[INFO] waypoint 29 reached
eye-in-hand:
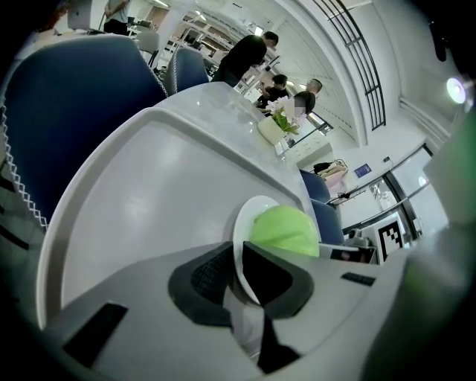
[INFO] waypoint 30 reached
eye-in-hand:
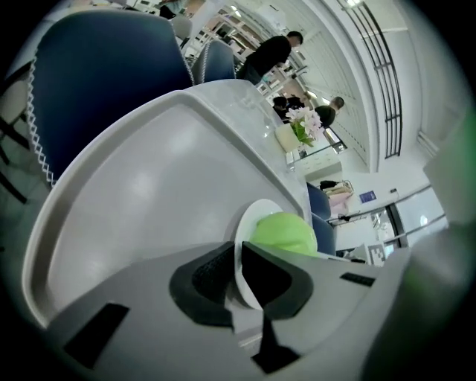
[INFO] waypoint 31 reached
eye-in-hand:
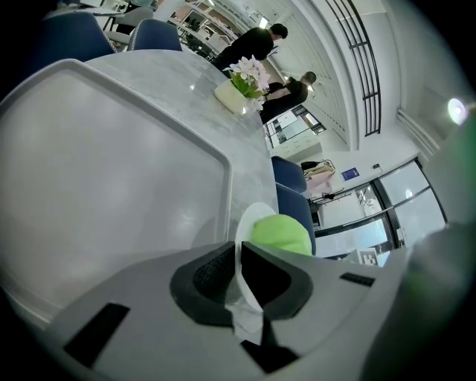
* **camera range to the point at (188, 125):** 0.20m
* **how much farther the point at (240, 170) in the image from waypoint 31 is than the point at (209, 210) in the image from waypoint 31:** 0.12m
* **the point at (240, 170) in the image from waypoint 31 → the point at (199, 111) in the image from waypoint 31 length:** 0.18m
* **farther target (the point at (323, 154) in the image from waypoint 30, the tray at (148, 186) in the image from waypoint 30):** The point at (323, 154) in the image from waypoint 30
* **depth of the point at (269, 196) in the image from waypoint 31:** 0.36m
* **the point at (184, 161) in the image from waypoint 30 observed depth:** 0.11m
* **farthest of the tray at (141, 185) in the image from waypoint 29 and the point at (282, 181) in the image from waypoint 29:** The point at (282, 181) in the image from waypoint 29
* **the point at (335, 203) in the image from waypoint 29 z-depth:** 2.46m
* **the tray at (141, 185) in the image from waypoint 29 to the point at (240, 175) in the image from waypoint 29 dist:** 0.14m
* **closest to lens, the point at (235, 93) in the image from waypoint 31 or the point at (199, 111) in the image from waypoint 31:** The point at (199, 111) in the image from waypoint 31
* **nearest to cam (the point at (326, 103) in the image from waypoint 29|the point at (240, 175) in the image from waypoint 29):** The point at (240, 175) in the image from waypoint 29
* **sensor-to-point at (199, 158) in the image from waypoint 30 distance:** 0.12m
